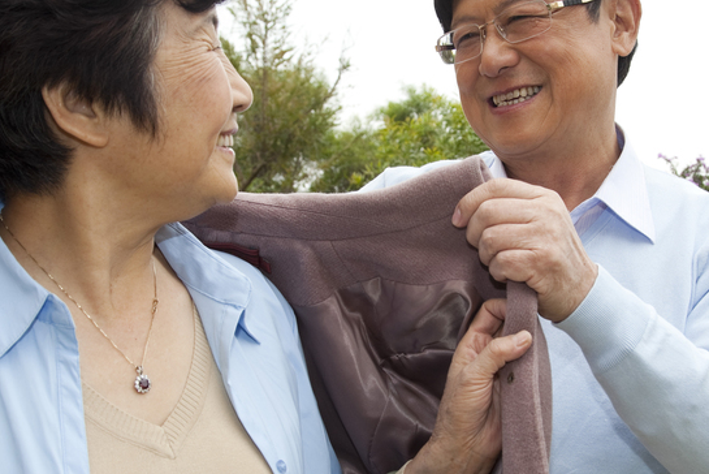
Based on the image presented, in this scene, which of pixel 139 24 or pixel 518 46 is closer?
pixel 139 24

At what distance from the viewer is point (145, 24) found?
1469 millimetres

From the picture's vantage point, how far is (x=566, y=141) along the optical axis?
2055 mm

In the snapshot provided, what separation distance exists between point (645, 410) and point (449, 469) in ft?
1.21

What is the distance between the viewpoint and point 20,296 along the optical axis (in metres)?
1.43

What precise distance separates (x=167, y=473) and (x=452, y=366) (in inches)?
21.0

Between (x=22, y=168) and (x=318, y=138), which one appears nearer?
(x=22, y=168)

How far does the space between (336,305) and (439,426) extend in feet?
1.09

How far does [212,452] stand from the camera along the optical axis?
148 centimetres

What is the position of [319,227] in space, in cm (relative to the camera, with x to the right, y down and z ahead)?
(-7, -2, 179)

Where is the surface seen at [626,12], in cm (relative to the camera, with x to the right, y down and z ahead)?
(65, -54, 215)

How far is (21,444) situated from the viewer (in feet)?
4.29

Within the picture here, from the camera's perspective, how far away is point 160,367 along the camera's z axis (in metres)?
1.58

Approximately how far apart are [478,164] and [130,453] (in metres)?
0.76

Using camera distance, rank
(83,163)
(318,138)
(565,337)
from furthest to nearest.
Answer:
1. (318,138)
2. (565,337)
3. (83,163)

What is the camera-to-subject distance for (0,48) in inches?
56.3

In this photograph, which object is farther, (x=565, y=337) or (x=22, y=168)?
(x=565, y=337)

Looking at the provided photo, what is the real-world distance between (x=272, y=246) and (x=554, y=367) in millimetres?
619

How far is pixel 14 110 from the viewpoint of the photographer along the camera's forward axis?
1466mm

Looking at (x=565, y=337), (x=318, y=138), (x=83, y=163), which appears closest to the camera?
(x=83, y=163)

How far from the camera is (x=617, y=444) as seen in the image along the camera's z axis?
68.3 inches

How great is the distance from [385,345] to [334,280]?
17 centimetres

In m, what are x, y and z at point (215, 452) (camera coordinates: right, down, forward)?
(-0.23, 0.35, 1.49)
